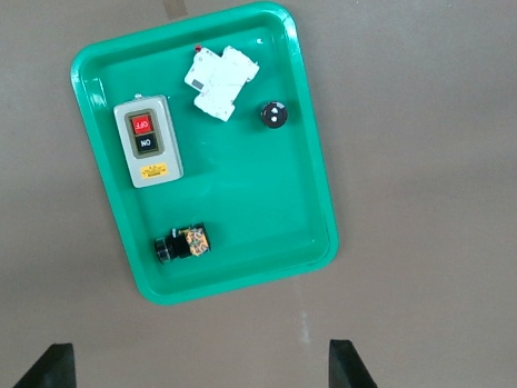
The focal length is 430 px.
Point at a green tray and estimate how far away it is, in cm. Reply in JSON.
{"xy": [254, 182], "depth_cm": 55.2}
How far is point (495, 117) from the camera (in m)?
0.541
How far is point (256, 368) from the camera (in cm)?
61.6
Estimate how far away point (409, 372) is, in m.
0.625
